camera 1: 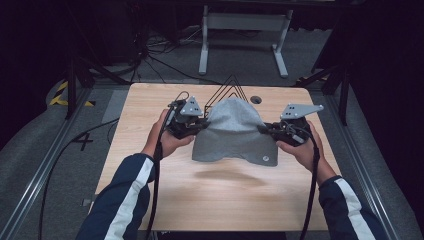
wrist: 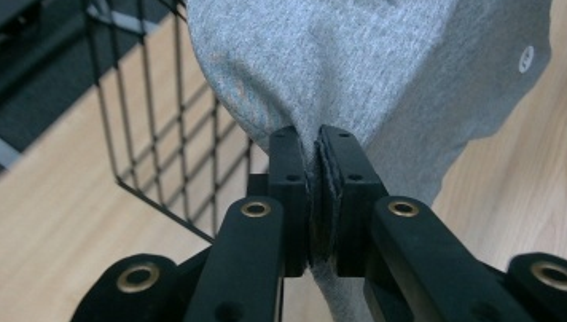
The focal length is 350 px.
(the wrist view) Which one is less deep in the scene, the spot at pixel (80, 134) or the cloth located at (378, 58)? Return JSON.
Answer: {"answer": "cloth located at (378, 58)"}
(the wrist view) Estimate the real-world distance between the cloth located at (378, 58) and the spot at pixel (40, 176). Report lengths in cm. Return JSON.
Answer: {"answer_cm": 36.4}
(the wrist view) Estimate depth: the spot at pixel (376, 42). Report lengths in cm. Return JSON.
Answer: {"answer_cm": 13.9}
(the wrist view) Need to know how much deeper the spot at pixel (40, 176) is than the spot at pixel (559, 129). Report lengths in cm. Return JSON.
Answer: {"answer_cm": 5.7}
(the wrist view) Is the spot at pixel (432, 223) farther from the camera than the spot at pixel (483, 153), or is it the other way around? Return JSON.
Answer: {"answer": "spot at pixel (483, 153)"}
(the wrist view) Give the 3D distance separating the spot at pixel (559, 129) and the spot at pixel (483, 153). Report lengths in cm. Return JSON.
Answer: {"answer_cm": 7.2}
